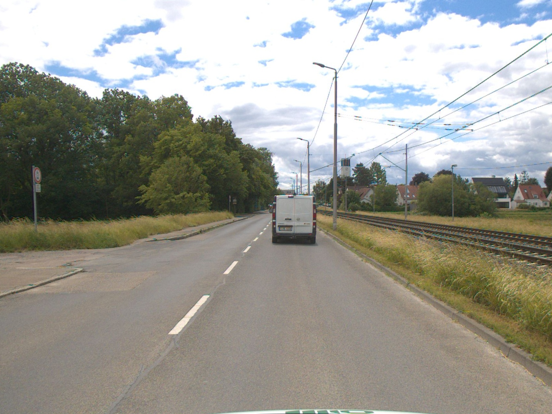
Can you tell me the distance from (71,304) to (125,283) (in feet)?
8.04

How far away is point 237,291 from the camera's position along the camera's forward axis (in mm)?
10212

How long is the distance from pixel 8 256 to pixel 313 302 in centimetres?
1369

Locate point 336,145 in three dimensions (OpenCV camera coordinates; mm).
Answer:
(3488, -3365, 31931)

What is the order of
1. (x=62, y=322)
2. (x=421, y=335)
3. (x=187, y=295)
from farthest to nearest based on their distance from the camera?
(x=187, y=295) > (x=62, y=322) > (x=421, y=335)

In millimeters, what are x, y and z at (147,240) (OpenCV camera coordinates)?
(-5939, 1484, 26098)

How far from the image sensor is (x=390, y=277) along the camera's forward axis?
12359mm

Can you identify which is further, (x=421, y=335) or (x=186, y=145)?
(x=186, y=145)

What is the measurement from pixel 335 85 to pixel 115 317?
25807 millimetres

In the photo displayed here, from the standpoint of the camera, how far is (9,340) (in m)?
6.73

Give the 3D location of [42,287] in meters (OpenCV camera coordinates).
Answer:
(-4.68, 1.54, 11.41)

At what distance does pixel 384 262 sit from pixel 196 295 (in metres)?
6.39

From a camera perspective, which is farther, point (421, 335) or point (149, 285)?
point (149, 285)

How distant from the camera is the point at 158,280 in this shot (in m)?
11.9

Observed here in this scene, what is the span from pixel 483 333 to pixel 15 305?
7.28 meters

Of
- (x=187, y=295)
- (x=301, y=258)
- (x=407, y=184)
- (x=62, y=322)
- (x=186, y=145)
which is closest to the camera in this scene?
(x=62, y=322)

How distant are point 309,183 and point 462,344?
2334 inches

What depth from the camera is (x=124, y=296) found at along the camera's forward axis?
979cm

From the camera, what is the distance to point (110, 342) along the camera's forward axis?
21.5ft

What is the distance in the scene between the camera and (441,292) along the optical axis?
934 cm

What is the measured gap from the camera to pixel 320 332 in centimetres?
681

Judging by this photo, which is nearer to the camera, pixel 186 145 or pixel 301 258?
pixel 301 258

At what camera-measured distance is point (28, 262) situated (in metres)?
17.2
